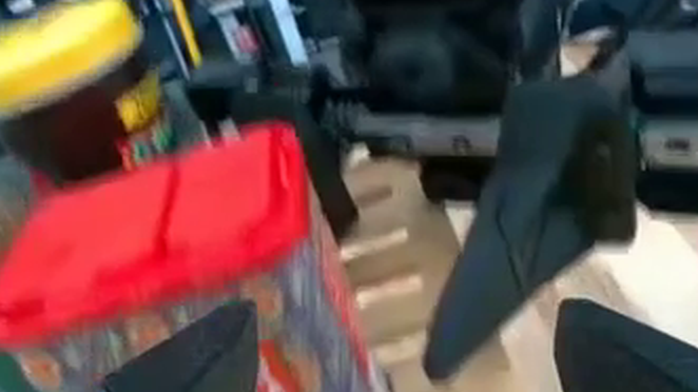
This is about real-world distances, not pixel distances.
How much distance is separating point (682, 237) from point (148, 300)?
0.416 m

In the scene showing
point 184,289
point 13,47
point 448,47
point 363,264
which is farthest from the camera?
point 363,264

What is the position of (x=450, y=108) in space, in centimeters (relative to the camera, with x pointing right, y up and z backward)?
(3.1, 2.7, -21.4)

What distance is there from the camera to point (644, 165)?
0.199 m

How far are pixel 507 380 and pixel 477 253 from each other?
0.036 m

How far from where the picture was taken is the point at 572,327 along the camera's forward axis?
99 millimetres

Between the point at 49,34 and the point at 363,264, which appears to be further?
the point at 363,264

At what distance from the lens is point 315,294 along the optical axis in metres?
0.124

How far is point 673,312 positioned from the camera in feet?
1.304

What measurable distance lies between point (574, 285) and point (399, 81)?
0.275m

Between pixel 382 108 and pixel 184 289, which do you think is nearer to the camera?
pixel 184 289

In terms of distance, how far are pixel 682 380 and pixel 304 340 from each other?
0.068 metres

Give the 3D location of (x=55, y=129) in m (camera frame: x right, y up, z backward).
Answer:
(-0.075, 0.017, -0.173)

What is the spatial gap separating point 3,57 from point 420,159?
127 mm

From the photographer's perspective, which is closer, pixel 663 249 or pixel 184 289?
pixel 184 289

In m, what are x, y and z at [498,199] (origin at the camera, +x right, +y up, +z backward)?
(0.038, -0.001, -0.176)

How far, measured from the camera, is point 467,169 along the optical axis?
22.8cm

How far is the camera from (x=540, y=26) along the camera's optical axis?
225 mm

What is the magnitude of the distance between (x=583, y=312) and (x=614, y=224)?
10.9cm

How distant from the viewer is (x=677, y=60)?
0.170 m

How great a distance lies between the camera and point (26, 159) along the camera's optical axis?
17.7cm

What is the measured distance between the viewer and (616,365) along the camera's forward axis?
84 mm

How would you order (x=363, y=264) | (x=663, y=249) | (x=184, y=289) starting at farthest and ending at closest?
(x=663, y=249)
(x=363, y=264)
(x=184, y=289)
